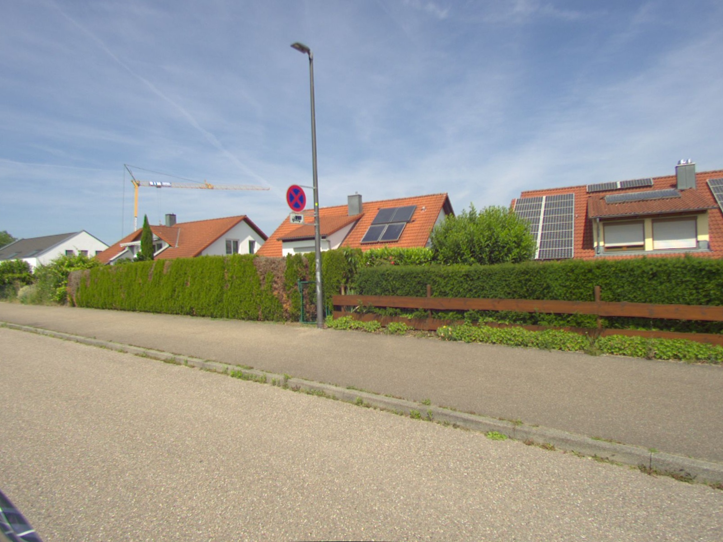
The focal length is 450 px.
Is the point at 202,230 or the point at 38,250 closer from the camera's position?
the point at 202,230

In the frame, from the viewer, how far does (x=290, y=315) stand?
1125 cm

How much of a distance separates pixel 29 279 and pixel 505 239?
3091cm

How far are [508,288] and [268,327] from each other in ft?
18.8

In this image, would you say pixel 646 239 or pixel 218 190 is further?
pixel 218 190

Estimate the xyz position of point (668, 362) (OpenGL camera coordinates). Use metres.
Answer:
(4.03, -1.16, -6.07)

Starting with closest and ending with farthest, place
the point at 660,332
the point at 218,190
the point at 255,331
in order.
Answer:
the point at 660,332 → the point at 255,331 → the point at 218,190

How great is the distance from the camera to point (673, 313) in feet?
20.7

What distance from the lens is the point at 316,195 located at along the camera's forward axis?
1004 cm

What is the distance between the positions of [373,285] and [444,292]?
1671 mm

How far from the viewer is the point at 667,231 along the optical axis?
18.9 m

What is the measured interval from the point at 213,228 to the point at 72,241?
20.9 meters

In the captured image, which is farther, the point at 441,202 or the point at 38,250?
the point at 38,250

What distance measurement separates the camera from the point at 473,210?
428 inches

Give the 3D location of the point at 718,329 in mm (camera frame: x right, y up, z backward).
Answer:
(4749, -762, -6179)

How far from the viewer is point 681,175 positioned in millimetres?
22108

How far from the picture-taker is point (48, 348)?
31.9ft

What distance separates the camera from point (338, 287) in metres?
10.3

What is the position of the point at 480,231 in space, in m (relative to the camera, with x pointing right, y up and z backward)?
(2.58, 0.83, -9.90)

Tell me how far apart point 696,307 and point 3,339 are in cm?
1471

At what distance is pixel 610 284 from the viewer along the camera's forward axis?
6916 millimetres

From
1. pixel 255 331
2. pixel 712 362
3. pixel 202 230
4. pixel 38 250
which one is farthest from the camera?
pixel 38 250

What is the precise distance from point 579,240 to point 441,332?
1547 centimetres
